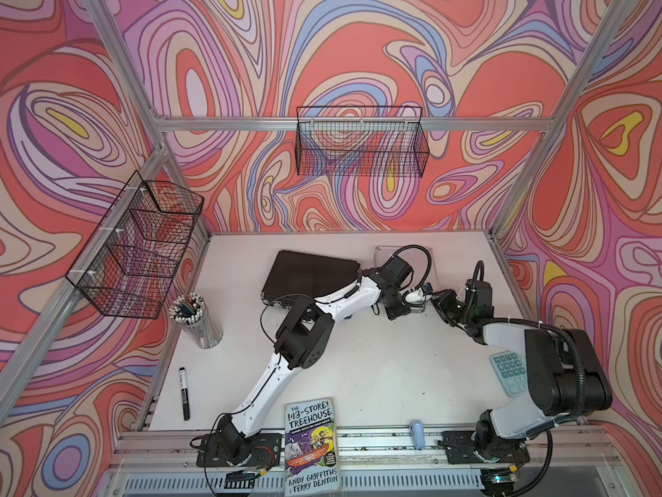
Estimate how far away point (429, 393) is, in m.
0.834
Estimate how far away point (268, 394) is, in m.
0.626
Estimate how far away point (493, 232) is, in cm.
125.0
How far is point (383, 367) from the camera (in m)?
0.885
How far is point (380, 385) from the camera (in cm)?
84.8
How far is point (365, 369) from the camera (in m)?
0.881
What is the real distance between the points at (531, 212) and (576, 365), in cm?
68.9
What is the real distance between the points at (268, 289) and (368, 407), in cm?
45.9
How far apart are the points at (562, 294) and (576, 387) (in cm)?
57.5
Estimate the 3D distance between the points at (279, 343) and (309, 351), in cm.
7.3
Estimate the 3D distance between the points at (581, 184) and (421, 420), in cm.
76.3
